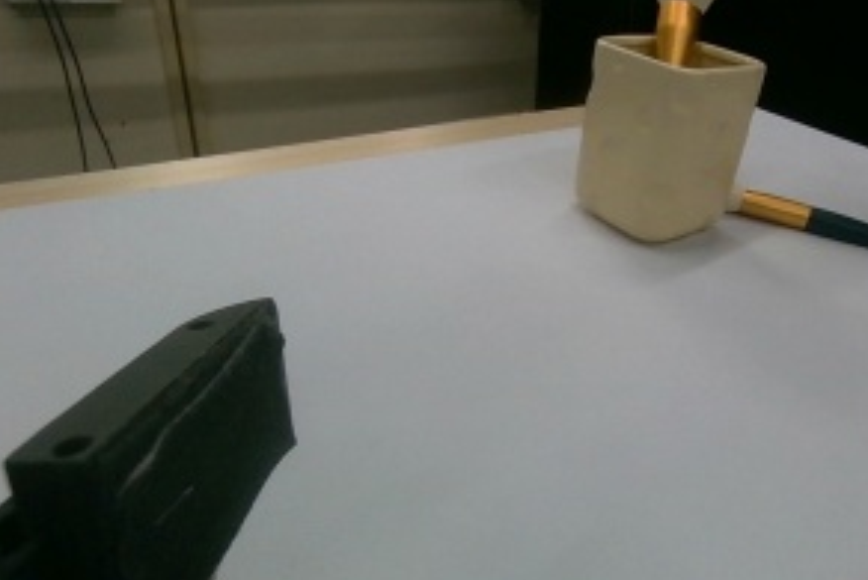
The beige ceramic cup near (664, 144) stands 10.8 cm high.
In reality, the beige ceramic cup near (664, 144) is 9.5 cm wide.
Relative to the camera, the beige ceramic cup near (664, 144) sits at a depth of 36.3 cm.
